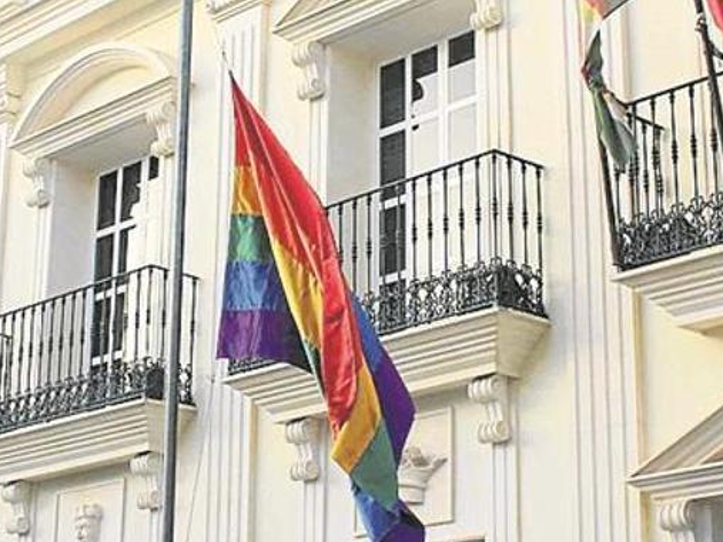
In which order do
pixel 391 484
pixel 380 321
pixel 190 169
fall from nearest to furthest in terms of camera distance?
pixel 391 484 < pixel 380 321 < pixel 190 169

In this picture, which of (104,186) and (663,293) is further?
(104,186)

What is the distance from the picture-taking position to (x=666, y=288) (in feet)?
30.4

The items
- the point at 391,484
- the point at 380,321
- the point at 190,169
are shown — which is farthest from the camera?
the point at 190,169

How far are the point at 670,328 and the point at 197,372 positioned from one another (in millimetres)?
3541

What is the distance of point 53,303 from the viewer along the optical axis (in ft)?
42.9

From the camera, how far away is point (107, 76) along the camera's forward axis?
1371 cm

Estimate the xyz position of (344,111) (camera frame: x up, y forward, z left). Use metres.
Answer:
(0.95, 11.92, 0.10)

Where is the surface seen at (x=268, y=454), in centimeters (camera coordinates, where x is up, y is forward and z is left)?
(-106, 1150, 54)

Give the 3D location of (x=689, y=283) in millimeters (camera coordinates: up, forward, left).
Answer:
(-56, 9176, -1509)

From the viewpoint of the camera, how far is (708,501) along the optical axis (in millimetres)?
9199

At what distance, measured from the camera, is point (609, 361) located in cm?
980

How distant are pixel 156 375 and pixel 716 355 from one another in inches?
154

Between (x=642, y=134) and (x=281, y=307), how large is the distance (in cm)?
198

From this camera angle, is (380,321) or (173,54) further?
(173,54)

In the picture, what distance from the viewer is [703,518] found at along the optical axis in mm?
9246

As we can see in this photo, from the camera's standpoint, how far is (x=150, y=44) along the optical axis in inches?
527

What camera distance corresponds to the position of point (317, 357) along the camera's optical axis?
934 centimetres

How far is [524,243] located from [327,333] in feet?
5.14

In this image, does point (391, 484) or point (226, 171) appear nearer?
point (391, 484)

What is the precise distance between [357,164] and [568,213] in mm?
1997

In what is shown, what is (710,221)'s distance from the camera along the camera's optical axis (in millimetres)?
9255

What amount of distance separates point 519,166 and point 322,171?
1589 mm
